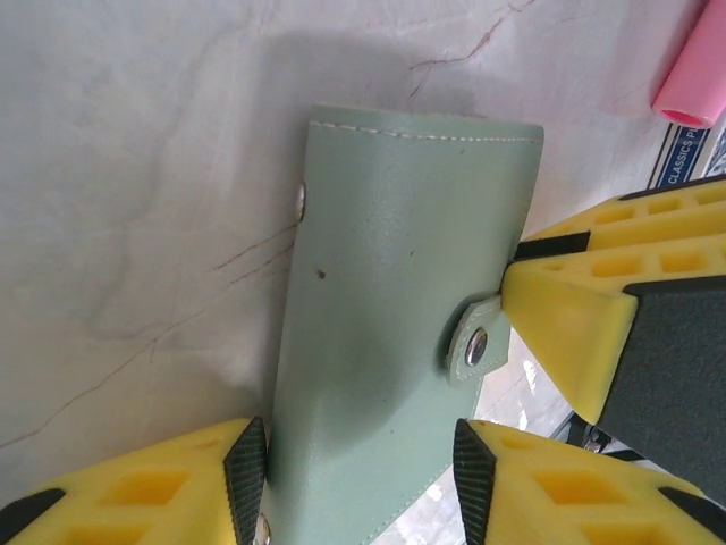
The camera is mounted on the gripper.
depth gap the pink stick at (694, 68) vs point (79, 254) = 3.9 in
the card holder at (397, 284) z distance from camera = 3.3 in
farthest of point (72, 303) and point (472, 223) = Point (472, 223)
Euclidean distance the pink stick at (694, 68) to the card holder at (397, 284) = 6.2 in
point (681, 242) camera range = 3.8 in
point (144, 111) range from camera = 2.3 in
